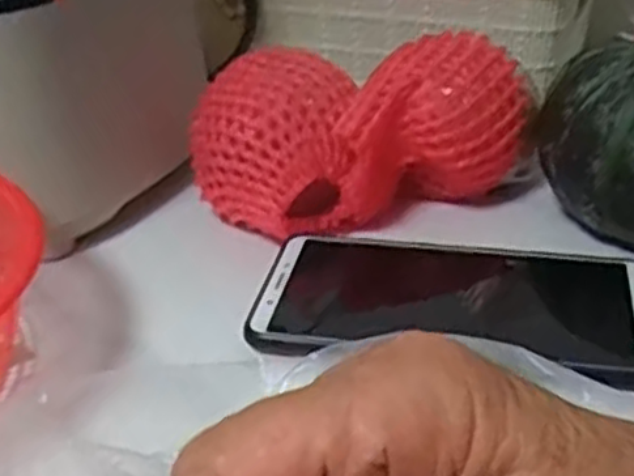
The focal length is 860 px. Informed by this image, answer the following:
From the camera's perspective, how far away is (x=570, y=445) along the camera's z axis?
0.152 metres

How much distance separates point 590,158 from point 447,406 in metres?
0.224

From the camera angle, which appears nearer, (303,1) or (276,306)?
(276,306)

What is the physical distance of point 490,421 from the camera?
150 millimetres

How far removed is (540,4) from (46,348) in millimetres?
282

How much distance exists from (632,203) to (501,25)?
5.49 inches

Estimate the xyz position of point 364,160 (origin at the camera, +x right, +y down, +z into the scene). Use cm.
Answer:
(2.0, -3.4, 37.0)

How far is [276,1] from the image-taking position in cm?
48.2

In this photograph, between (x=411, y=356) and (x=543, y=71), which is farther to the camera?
(x=543, y=71)

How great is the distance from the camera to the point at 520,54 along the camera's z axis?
17.60 inches

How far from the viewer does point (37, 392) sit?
0.230 m

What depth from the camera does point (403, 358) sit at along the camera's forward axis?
15.8 centimetres

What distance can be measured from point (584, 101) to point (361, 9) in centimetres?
15.8

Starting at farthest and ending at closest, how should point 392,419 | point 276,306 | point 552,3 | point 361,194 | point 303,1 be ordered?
1. point 303,1
2. point 552,3
3. point 361,194
4. point 276,306
5. point 392,419

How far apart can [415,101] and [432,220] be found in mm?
60

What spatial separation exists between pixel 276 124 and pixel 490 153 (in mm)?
97

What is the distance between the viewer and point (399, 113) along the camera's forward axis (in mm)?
371

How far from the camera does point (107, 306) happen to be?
0.358 m

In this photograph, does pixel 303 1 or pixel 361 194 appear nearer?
pixel 361 194

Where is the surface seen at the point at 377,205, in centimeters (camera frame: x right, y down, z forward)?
(2.8, -1.5, 39.4)

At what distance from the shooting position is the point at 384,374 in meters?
0.155

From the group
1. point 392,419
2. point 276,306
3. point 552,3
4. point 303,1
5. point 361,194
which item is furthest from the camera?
point 303,1

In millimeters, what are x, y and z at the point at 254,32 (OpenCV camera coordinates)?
(-36, -118, 491)
